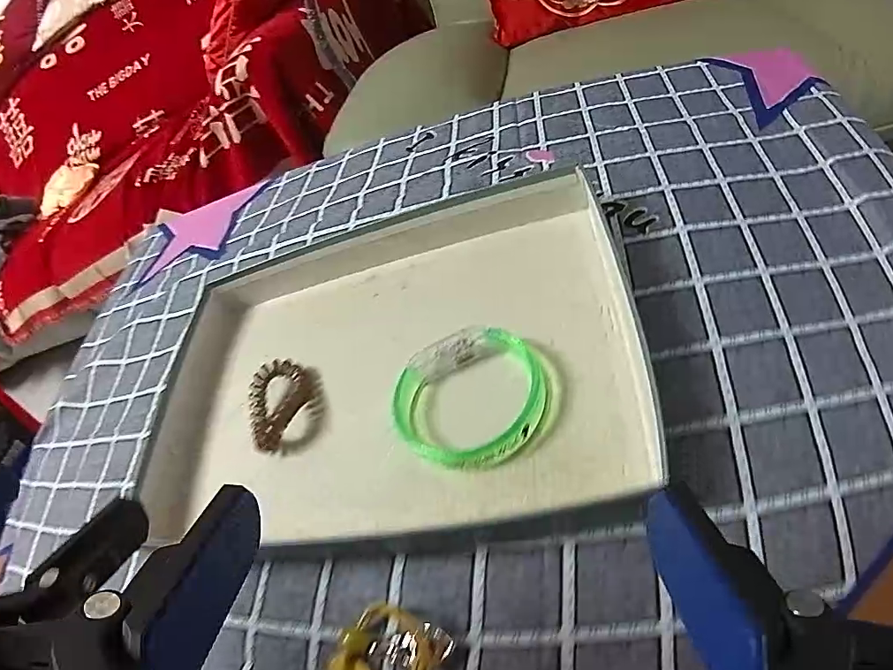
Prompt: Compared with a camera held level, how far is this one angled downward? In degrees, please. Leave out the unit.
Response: 45

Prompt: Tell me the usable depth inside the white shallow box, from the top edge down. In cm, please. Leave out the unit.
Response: 2.9

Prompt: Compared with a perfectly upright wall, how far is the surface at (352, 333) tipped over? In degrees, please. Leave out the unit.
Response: 89

